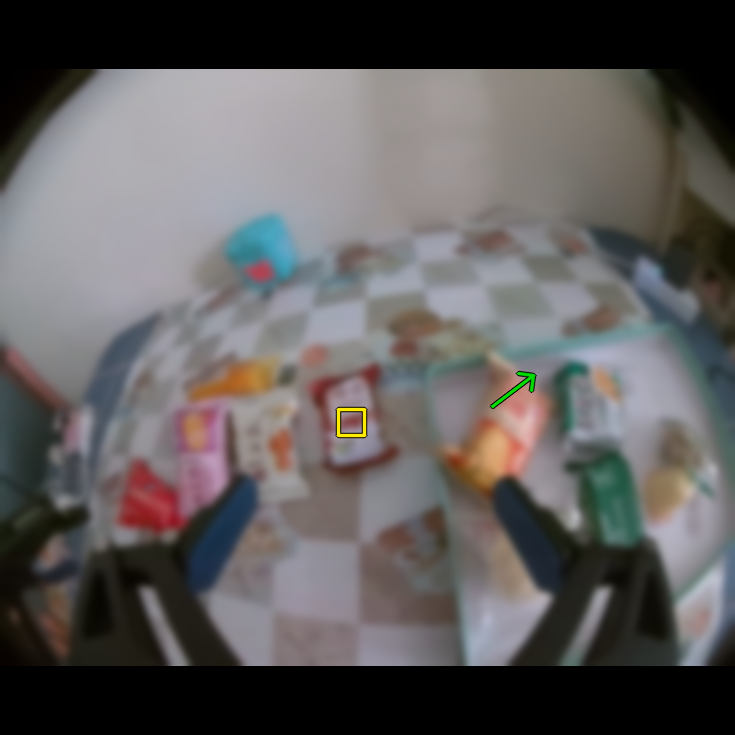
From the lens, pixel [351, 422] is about twenty centimetres away.
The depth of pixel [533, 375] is twenty centimetres.
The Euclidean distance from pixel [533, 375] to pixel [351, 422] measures fifteen centimetres.
